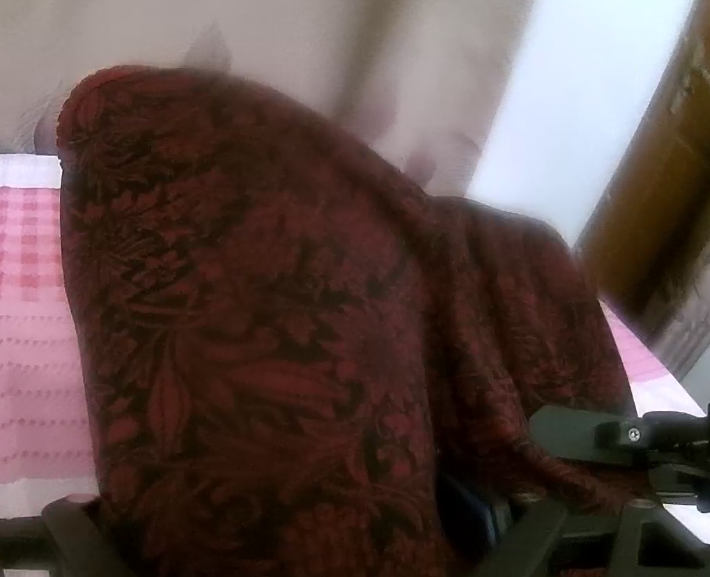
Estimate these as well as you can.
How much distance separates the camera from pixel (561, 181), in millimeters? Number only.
800

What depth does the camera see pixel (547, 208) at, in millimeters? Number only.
823

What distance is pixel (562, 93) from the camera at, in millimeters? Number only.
683

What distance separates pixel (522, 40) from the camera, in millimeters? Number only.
598

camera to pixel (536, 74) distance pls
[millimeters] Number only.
642

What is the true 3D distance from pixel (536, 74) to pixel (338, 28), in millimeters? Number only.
279

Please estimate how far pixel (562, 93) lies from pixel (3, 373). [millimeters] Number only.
747

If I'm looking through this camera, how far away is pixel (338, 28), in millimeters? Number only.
555

